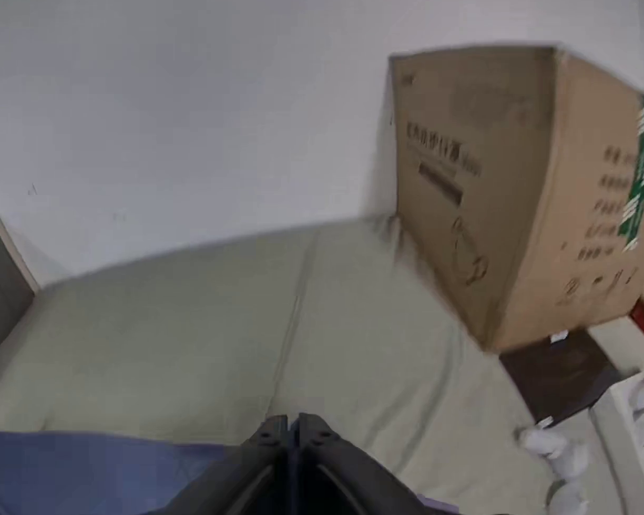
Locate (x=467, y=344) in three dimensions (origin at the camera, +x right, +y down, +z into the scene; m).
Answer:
(0.275, 0.154, 0.502)

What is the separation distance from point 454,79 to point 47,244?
1.39m

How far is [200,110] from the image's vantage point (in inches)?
29.06

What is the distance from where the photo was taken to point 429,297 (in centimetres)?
61.7

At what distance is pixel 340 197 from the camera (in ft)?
3.08

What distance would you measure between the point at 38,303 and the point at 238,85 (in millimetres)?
1065

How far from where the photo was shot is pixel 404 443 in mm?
365

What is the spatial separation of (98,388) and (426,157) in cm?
90.8

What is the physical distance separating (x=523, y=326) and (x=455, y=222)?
0.803ft

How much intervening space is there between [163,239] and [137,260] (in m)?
0.12

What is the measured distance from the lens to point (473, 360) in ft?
1.55

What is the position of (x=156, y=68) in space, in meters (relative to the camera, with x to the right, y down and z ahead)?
(-0.434, -0.546, 0.643)

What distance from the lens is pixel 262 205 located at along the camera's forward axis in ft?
3.01

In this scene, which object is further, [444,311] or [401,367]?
[444,311]

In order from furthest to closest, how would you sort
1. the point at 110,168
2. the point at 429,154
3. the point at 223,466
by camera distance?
the point at 110,168 → the point at 429,154 → the point at 223,466

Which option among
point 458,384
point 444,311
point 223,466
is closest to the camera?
point 223,466

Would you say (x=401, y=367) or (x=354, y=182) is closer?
(x=401, y=367)

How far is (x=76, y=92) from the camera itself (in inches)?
24.05

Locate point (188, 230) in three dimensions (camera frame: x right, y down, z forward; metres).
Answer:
(-0.439, -0.099, 0.926)

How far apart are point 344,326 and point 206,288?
375 mm

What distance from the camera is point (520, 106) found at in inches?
12.57

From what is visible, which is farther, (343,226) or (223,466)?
(343,226)

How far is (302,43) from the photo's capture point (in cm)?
67.8
